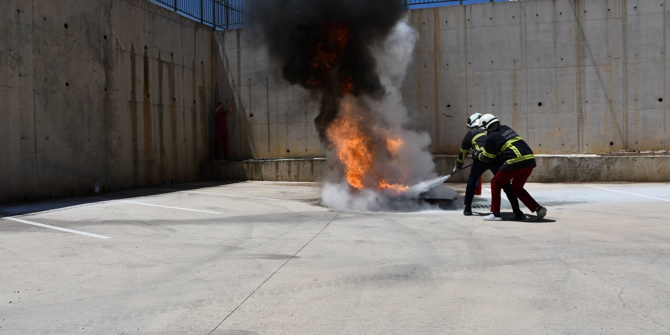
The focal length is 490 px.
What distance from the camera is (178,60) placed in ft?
48.6

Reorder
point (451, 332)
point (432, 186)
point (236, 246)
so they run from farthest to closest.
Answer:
point (432, 186), point (236, 246), point (451, 332)

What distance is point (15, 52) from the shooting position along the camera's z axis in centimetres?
993

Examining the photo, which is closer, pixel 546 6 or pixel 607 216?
pixel 607 216

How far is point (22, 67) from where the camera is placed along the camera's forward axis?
10.1 m

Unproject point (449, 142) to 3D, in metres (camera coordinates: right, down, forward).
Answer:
(3.36, -0.74, 14.38)

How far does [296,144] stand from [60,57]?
23.2ft

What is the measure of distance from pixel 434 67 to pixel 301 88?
13.5 ft

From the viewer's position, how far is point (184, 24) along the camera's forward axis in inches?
595

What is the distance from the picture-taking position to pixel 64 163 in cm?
1101

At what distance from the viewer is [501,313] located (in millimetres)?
3396

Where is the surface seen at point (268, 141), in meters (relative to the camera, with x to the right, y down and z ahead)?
(-2.17, -0.87, 16.05)

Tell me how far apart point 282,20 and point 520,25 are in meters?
7.18

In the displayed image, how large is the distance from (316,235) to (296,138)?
9.50m

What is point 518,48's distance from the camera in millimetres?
13820

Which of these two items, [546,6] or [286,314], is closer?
[286,314]

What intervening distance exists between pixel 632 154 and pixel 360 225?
9.58m

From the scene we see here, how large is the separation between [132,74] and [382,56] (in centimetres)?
659

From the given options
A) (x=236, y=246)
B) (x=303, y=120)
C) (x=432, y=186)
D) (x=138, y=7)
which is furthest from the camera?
(x=303, y=120)

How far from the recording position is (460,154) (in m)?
8.59

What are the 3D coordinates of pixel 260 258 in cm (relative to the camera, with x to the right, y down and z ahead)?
(-79, 96, 516)

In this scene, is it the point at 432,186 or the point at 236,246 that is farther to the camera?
the point at 432,186

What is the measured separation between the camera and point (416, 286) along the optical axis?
408 centimetres
